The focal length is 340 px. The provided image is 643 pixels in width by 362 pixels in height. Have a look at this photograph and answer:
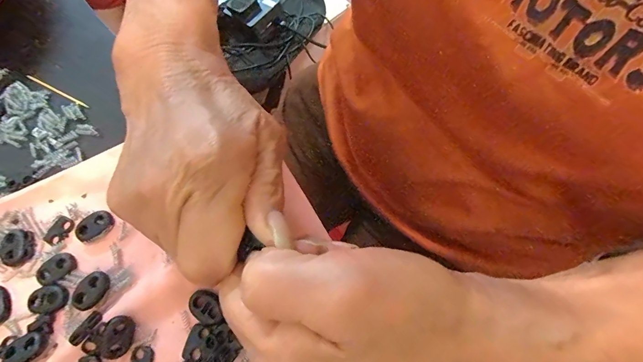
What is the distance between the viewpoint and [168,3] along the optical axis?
176 millimetres

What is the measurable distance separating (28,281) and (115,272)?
53mm

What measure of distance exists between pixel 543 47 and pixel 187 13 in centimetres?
18.0

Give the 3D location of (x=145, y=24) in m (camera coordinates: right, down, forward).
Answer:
(-0.090, -0.080, 0.175)

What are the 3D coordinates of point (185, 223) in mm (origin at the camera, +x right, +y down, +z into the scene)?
(-53, 17, 132)

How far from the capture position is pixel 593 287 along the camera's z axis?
0.495 feet

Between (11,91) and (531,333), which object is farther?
(11,91)

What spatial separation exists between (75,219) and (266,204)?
147 millimetres

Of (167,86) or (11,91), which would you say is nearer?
(167,86)

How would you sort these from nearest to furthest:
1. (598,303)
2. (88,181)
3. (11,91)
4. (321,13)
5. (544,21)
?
(598,303) < (544,21) < (88,181) < (11,91) < (321,13)

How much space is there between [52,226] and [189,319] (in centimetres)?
10.7

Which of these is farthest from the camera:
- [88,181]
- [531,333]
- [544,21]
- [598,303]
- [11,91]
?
[11,91]

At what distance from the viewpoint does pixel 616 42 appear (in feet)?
0.489

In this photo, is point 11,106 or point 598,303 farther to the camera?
point 11,106

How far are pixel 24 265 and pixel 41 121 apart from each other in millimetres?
95

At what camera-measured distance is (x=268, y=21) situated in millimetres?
575

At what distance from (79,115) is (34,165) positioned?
4.3 centimetres

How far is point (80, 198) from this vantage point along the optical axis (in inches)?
8.47

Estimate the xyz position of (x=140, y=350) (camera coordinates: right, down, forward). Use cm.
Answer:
(-9.8, 9.1, 18.3)

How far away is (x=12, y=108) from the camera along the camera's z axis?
9.33 inches

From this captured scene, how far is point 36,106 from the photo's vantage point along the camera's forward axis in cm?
23.9

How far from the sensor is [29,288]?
199 mm

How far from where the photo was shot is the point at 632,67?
149 mm
